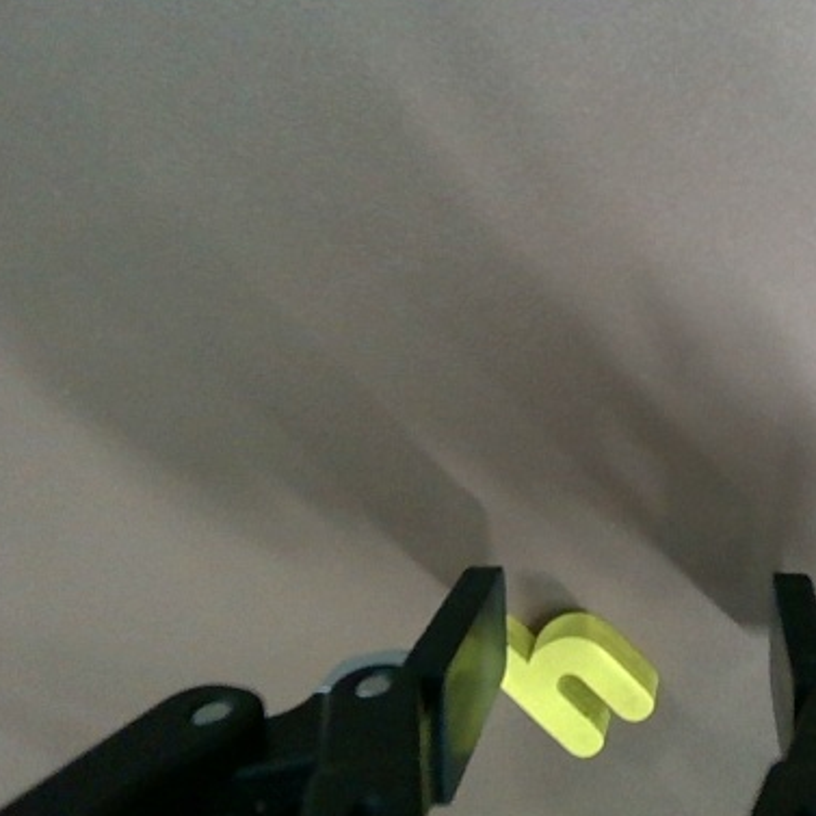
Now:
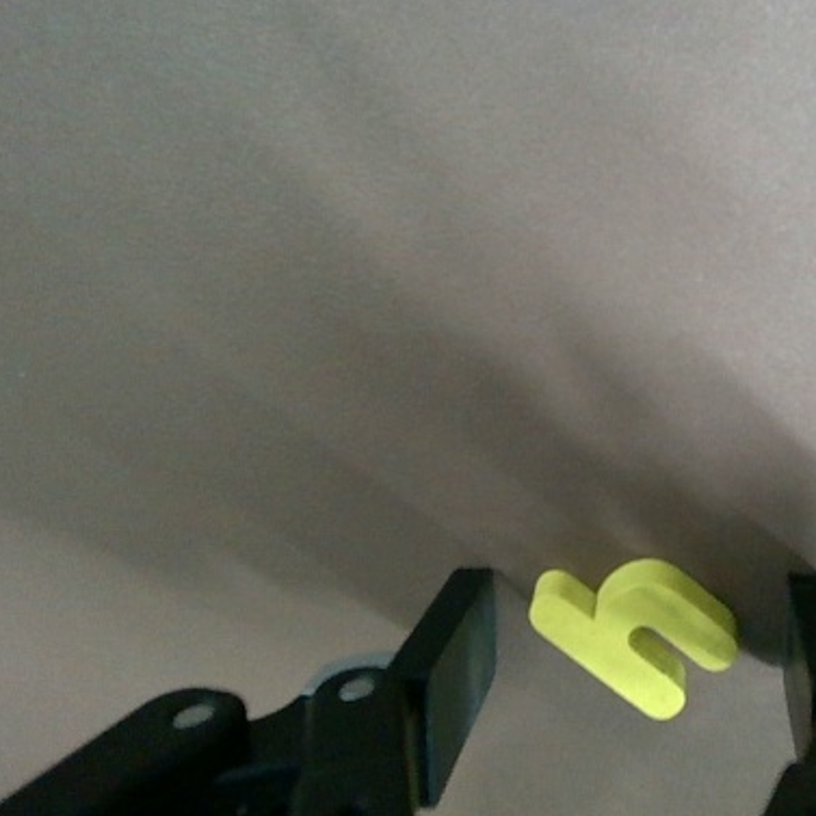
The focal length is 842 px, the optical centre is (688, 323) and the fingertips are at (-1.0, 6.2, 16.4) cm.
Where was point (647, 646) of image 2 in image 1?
[574, 691]
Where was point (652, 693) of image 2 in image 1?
[575, 734]
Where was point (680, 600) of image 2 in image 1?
[605, 655]
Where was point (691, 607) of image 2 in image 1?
[614, 662]
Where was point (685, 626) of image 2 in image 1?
[607, 679]
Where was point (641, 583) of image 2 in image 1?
[572, 636]
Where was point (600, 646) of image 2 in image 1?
[532, 686]
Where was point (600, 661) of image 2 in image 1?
[531, 699]
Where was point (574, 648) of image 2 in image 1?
[510, 685]
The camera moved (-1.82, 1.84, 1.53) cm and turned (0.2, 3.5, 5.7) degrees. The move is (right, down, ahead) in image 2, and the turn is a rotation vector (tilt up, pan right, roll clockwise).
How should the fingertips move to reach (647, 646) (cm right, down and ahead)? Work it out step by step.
Match in image 1: (574, 691)
Lens distortion: small
Without the rotation = (574, 691) rotated by (-0.2, -3.5, -5.7) degrees = (559, 710)
Shift in x = 559 - 647 = -88 px
Pixels from centre = 559 - 688 = -129 px
Depth = (focal length * move right - pixels from centre * move ahead) / shift = (842 * (-1.82) - (-129) * 1.53) / (-88) = (-1532.44 - (-197.37)) / (-88) = -1335.07 / (-88) = 15.2 cm
Right of the camera = (x - centre x) * depth / focal length = (647 - 688) * 15.2 / 842 = -0.7 cm
Down from the camera = (y - centre y) * depth / focal length = (646 - 323) * 15.2 / 842 = 5.8 cm
Offset = (right, down, depth) - fingertips = (-0.7, 5.8, 15.2) - (-1.0, 6.2, 16.4) = (0.3, -0.4, -1.2) cm
Between the fingers? yes
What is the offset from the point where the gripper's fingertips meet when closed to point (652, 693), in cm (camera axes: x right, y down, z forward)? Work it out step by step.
Match in image 1: (575, 734)
Lens distortion: small
Without the rotation = (575, 734) rotated by (-0.2, -3.5, -5.7) degrees = (564, 753)
Shift in x = 564 - 652 = -88 px
Pixels from centre = 564 - 688 = -124 px
Depth = (focal length * move right - pixels from centre * move ahead) / shift = (842 * (-1.82) - (-124) * 1.53) / (-88) = (-1532.44 - (-189.72)) / (-88) = -1342.72 / (-88) = 15.3 cm
Right of the camera = (x - centre x) * depth / focal length = (652 - 688) * 15.3 / 842 = -0.7 cm
Down from the camera = (y - centre y) * depth / focal length = (693 - 323) * 15.3 / 842 = 6.7 cm
Offset = (right, down, depth) - fingertips = (-0.7, 6.7, 15.3) - (-1.0, 6.2, 16.4) = (0.3, 0.5, -1.1) cm
Between the fingers? yes
